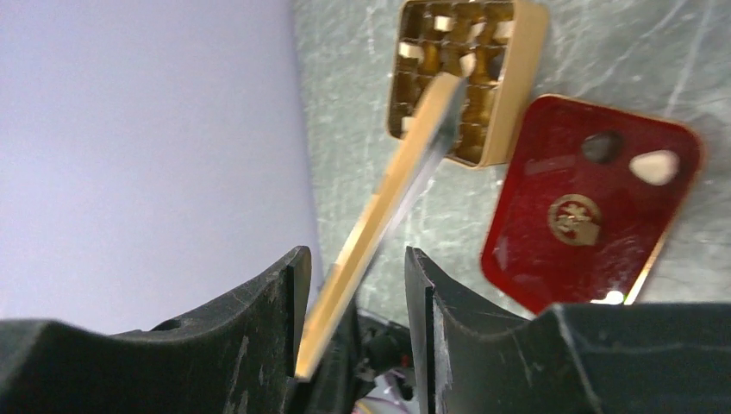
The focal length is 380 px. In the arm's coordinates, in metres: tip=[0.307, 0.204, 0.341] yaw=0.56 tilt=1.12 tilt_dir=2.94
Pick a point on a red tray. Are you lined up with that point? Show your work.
Red tray: at (541, 263)
Going straight down, the gripper lands at: (671, 185)
Error right in the picture ≈ -0.114 m
Error up in the picture ≈ -0.106 m
Picture right, in the arm's axes = (cos(yaw), sin(yaw)) = (cos(0.56), sin(0.56)) = (0.847, 0.531)
Picture up, in the arm's axes = (-sin(yaw), cos(yaw)) = (-0.531, 0.847)
Move = error right × picture right + error up × picture up = -0.114 × (0.847, 0.531) + (-0.106) × (-0.531, 0.847) = (-0.040, -0.150) m
Target = tip + move = (0.307, 0.204) + (-0.040, -0.150) = (0.267, 0.054) m
Length of the move = √((-0.040)² + (-0.150)²) = 0.155 m
Lined up (within 0.02 m)? 0.155 ≥ 0.02, so no
